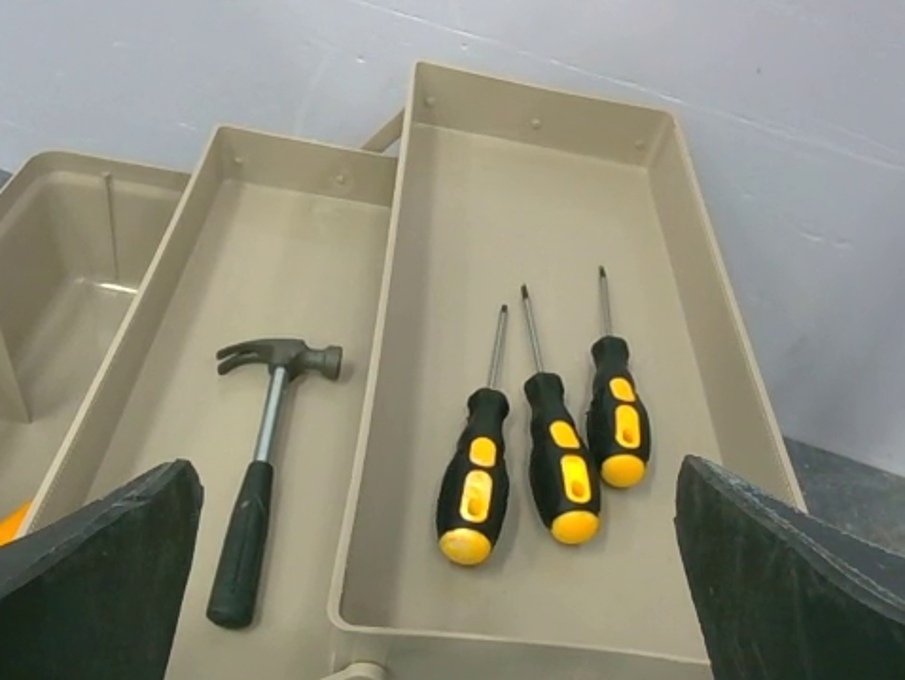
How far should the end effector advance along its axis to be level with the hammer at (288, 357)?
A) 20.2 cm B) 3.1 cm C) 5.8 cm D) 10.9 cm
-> A
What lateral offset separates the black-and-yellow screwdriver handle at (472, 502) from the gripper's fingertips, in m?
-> Right: 0.012 m
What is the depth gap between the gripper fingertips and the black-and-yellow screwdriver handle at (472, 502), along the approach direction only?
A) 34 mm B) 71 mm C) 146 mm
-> B
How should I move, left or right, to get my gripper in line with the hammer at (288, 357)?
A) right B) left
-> B
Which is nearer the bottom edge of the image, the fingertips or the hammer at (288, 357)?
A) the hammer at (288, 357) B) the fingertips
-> B
